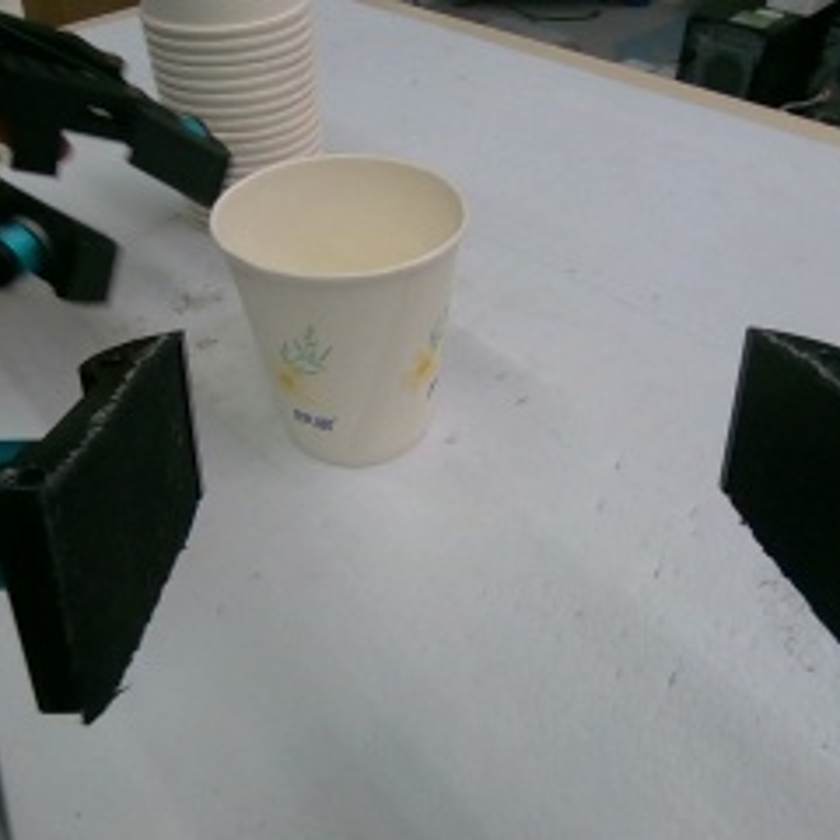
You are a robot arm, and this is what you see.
Teleop here, how wide is the cup near 337,225 so I can set the jaws? Round it. Reply in plain English.
6cm
Can u tell how long the cup near 337,225 is
Round it. Reply in plain English.
10cm or so.
Guess how far the cup near 337,225 is from the lens. Round it. Reply in plain English.
I'd estimate 25cm.
